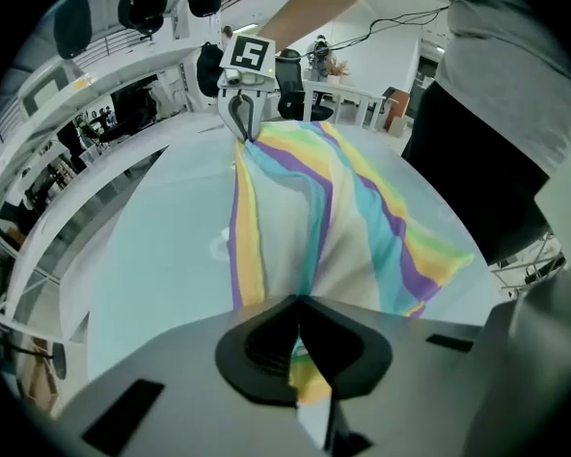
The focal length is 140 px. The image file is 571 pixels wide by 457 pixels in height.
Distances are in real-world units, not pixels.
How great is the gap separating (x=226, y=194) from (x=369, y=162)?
0.953 feet

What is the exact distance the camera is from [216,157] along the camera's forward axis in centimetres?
27.0

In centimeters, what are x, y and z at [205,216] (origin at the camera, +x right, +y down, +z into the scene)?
(-10.6, -1.6, 18.1)

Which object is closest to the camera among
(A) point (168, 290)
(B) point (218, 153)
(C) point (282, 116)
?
(A) point (168, 290)

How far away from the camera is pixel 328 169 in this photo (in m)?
0.192

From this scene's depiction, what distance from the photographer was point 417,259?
0.131m

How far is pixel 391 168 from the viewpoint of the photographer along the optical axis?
26.3 cm

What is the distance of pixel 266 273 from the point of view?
0.138m

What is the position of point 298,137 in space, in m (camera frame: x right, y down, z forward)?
(0.023, -0.170, 0.243)

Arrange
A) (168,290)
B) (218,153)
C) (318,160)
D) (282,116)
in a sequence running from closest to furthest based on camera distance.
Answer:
(168,290) < (318,160) < (218,153) < (282,116)

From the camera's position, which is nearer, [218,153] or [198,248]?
[198,248]

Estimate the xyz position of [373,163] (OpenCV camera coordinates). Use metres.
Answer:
(0.190, -0.142, 0.267)

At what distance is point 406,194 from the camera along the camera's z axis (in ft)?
0.705

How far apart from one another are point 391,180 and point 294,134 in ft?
0.687

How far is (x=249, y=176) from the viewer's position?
0.205 metres

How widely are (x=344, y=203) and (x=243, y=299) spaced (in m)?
0.151

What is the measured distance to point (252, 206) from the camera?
0.566ft

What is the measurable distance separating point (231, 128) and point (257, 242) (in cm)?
23.8

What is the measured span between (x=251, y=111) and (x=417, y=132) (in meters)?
0.463

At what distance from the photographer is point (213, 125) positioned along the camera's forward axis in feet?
2.156

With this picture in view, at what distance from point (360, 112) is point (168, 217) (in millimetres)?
1678

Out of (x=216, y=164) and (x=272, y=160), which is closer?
(x=272, y=160)

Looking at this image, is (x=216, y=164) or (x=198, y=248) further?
(x=216, y=164)
